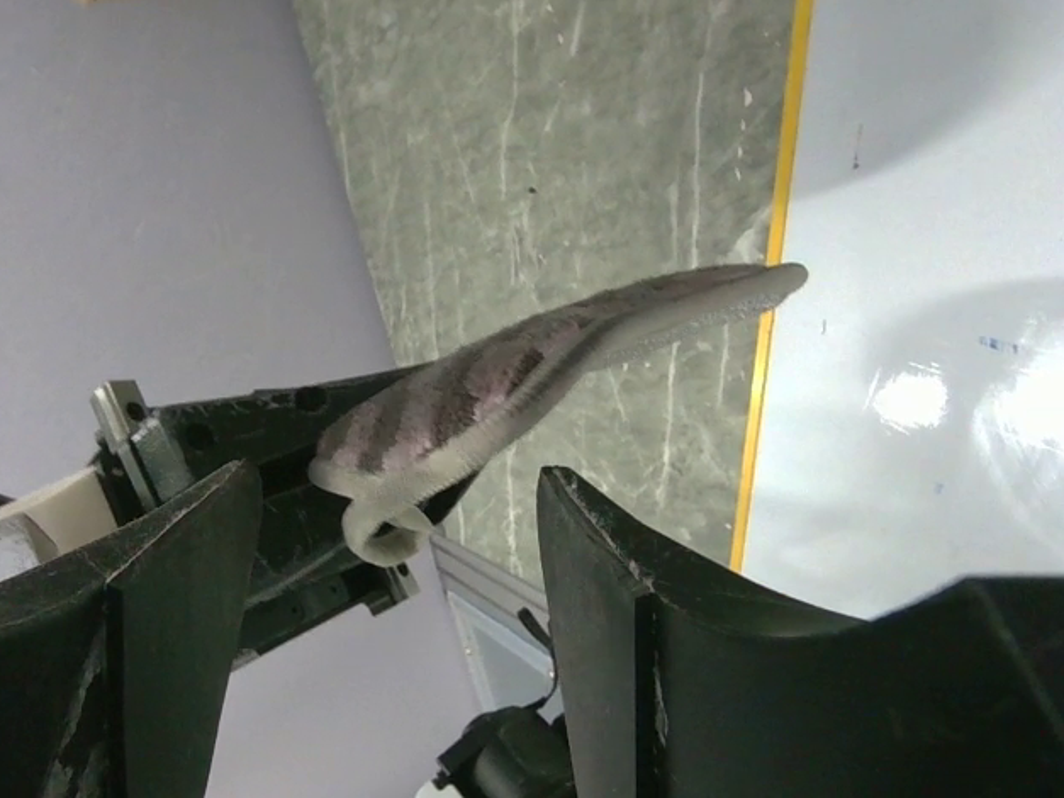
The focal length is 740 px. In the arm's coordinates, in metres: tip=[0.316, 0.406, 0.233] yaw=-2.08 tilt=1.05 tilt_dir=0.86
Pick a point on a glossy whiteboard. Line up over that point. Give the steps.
Glossy whiteboard: pixel (947, 462)
Spot straight below the gripper: (438, 463)
Offset right in the image ~ 0.024 m
Offset up in the image ~ -0.084 m
Image right, in the arm's axes = (cos(yaw), sin(yaw)) = (cos(-2.08), sin(-2.08)) = (-0.487, -0.873)
Image up, in the arm's axes = (-sin(yaw), cos(yaw)) = (0.873, -0.487)
Move = offset right * image right + offset up * image up = 0.024 * (-0.487, -0.873) + (-0.084) * (0.873, -0.487) = (-0.085, 0.020) m
New position = tip + move = (0.316, 0.406) + (-0.085, 0.020) = (0.231, 0.426) m
Length of the move = sqrt((-0.085)**2 + 0.020**2) = 0.087 m
Already lined up (within 0.02 m)? 0.087 >= 0.02, so no
